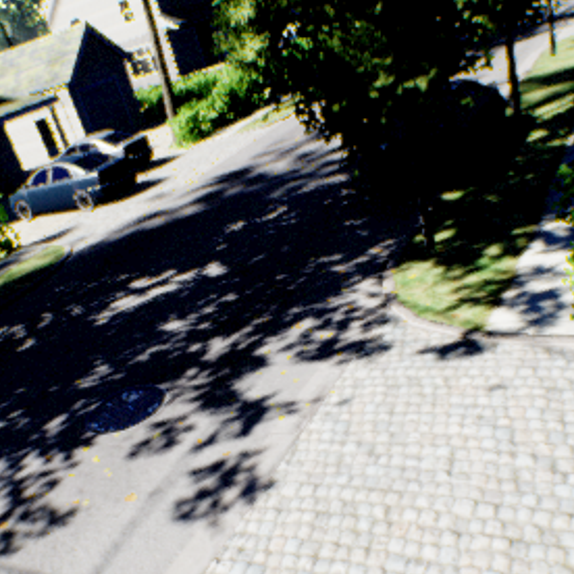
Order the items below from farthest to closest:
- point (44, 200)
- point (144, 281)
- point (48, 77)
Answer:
point (48, 77) > point (44, 200) > point (144, 281)

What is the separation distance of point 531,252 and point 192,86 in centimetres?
3426

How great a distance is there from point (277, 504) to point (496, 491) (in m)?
1.99

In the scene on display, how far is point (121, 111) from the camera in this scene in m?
38.7

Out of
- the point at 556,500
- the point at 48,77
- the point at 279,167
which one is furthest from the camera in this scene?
the point at 48,77

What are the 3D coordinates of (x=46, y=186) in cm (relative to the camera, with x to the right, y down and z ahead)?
(-788, -315, 2200)

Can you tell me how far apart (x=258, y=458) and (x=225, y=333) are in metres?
3.47

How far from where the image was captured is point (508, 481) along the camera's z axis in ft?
18.7

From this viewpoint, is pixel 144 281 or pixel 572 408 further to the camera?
pixel 144 281

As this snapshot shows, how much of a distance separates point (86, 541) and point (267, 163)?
15.7 m

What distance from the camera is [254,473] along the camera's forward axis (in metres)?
6.73

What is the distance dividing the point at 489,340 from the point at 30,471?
5.82m

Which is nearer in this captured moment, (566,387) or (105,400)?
(566,387)

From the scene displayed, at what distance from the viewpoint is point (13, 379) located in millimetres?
10796

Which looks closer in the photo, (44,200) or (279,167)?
(279,167)

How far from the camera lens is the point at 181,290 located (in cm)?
1256

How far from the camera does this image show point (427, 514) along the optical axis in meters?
5.53

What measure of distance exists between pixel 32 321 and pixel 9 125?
28.2 m

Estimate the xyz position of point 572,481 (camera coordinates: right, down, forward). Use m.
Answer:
(2.40, 1.66, 5.55)

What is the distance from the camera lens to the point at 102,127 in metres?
37.3

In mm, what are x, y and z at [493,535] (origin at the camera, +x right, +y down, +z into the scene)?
(1648, 2003, 5177)

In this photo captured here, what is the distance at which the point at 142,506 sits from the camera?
6.69 m

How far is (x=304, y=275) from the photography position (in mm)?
11584
